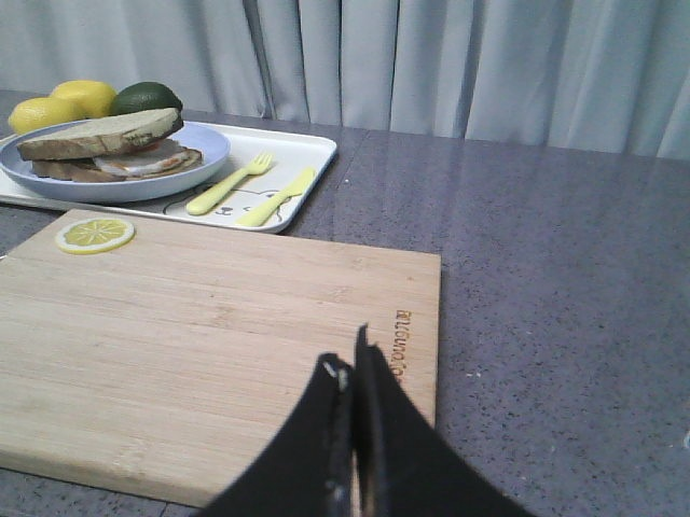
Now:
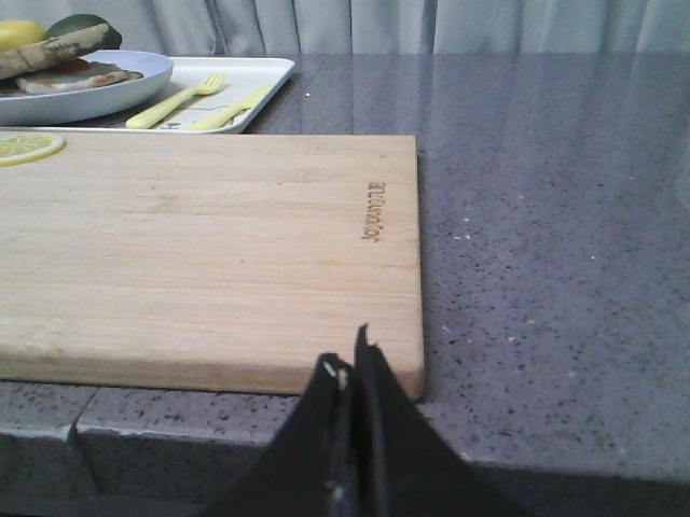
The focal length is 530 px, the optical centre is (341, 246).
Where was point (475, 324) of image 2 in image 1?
hidden
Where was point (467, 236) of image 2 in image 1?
[478, 373]
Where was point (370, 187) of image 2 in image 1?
[397, 316]
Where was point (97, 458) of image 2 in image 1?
out of view
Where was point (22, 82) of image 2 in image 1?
[98, 161]
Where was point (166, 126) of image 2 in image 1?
[220, 211]
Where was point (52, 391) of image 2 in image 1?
[130, 502]
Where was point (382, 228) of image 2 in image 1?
[405, 368]
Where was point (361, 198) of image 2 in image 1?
[389, 329]
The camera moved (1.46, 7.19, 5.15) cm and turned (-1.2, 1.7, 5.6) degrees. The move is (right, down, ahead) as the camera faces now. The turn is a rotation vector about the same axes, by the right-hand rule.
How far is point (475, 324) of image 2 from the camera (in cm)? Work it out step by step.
Same point in image 1: hidden, so can't triangulate
Estimated depth ≈ 23.0 cm
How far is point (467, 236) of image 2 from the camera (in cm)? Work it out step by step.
Same point in image 1: (478, 373)
Lens distortion: small
With the camera's turn undone = (478, 373) rotated by (1.2, -1.7, -5.6) degrees = (472, 347)
Disparity in y = 347 − 236 = 111 px
Pixels from centre = 347 − 246 = 101 px
Depth = (focal length × move down − pixels from centre × move ahead) ÷ disparity = (530 × 7.19 − 101 × 5.15) ÷ 111 = (3810.7 − 520.15) ÷ 111 = 3290.55 ÷ 111 = 29.6 cm
